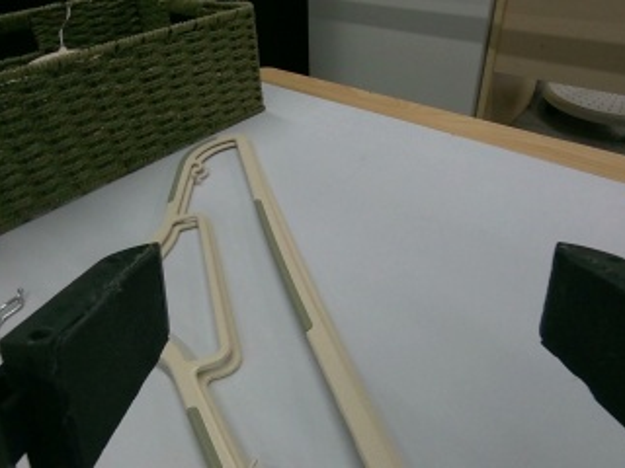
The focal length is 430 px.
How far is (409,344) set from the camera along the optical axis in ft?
0.819

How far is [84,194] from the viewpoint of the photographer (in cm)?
40.2

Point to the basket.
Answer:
(98, 117)

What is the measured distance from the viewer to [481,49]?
53.36 inches

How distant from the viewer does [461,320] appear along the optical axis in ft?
0.855

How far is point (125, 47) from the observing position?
0.380 m

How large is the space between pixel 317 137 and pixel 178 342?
0.279 metres

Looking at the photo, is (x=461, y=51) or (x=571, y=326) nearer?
(x=571, y=326)

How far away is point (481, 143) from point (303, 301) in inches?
10.67

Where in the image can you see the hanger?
(288, 264)

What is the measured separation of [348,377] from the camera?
230 millimetres

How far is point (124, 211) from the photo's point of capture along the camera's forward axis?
37.6 cm

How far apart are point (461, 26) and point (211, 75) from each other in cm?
118.0

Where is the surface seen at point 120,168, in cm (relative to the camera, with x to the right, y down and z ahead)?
(-18.9, -6.4, 41.7)

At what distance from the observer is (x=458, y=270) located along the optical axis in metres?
0.294

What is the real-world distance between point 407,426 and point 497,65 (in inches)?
56.87

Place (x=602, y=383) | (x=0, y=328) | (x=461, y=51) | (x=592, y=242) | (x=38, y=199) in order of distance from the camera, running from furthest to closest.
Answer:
(x=461, y=51)
(x=38, y=199)
(x=592, y=242)
(x=0, y=328)
(x=602, y=383)

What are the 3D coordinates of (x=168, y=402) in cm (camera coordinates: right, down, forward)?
(-7.8, 9.2, 23.0)

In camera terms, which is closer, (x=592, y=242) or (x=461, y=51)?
(x=592, y=242)
